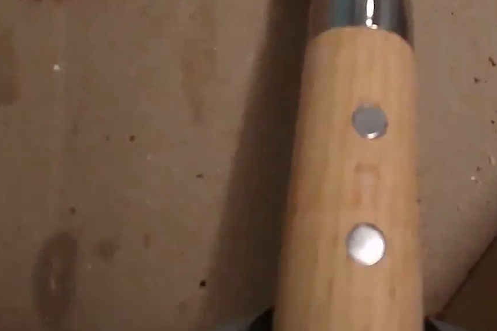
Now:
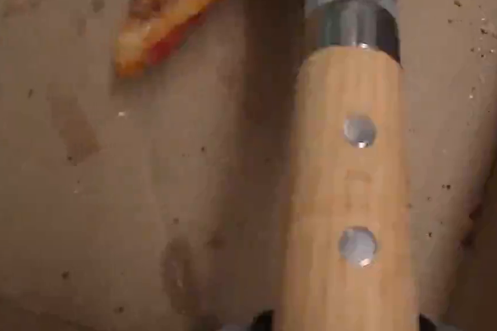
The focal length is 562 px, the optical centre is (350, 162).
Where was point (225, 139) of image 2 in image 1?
hidden
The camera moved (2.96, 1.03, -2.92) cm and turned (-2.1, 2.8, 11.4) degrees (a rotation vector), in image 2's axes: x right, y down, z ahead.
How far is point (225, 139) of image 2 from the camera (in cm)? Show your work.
In image 1: hidden, so can't triangulate
Estimated depth ≈ 16.9 cm
